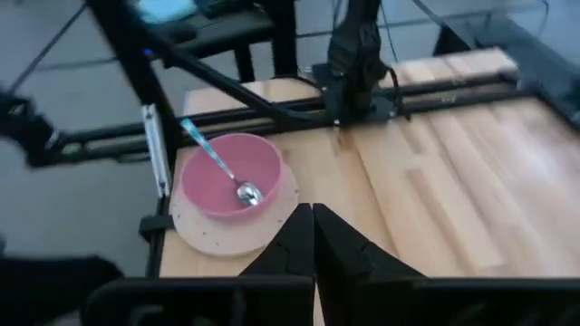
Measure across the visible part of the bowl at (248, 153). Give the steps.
Real span ~ 14.4 cm
Edge pixels: (180, 177), (281, 177)
Span in the image = 281 - 180 = 101 px
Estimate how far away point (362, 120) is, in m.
0.555
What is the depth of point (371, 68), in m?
0.490
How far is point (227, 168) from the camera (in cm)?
46.5
